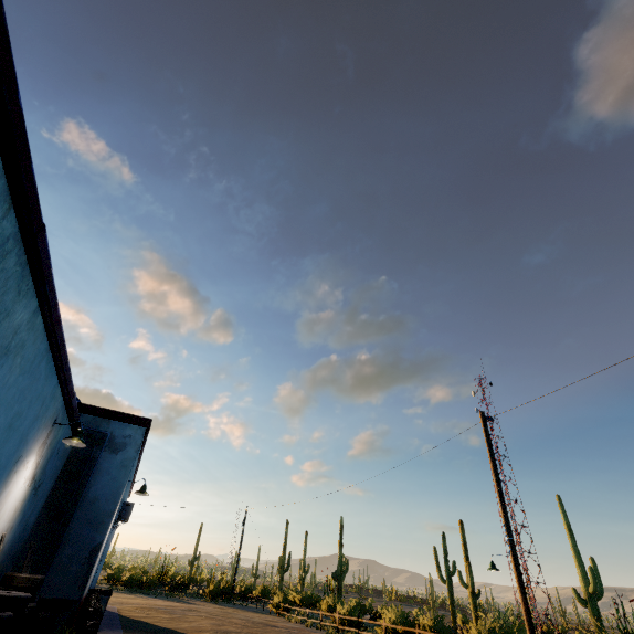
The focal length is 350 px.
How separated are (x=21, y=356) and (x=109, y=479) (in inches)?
252

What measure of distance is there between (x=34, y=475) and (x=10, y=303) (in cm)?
512

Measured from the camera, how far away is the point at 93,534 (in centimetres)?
877

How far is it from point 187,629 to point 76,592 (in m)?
7.06

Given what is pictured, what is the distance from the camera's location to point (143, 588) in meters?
34.4

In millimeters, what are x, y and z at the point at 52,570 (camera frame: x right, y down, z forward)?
(-6094, 5829, 8128)

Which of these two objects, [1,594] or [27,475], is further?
[27,475]

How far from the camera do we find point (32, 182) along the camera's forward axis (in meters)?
3.37

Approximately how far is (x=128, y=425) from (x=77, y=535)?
2761mm

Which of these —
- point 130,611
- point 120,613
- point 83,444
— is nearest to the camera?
point 83,444

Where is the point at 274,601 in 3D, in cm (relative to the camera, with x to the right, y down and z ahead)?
(-350, 2320, 2910)

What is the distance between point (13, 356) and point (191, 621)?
55.6 ft

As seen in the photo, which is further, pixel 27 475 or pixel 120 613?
pixel 120 613

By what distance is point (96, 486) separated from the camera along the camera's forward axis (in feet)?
30.5

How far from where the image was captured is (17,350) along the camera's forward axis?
14.6 feet

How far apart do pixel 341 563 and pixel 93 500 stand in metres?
41.4

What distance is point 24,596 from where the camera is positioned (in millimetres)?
5485

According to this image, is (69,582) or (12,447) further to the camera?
(69,582)

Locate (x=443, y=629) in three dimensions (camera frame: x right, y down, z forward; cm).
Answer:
(769, 1902, 2192)

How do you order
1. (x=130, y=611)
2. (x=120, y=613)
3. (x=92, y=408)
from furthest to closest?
(x=130, y=611) > (x=120, y=613) > (x=92, y=408)

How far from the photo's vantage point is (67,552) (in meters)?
8.39

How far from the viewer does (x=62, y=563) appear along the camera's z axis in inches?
325

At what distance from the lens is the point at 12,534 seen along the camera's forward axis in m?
7.01
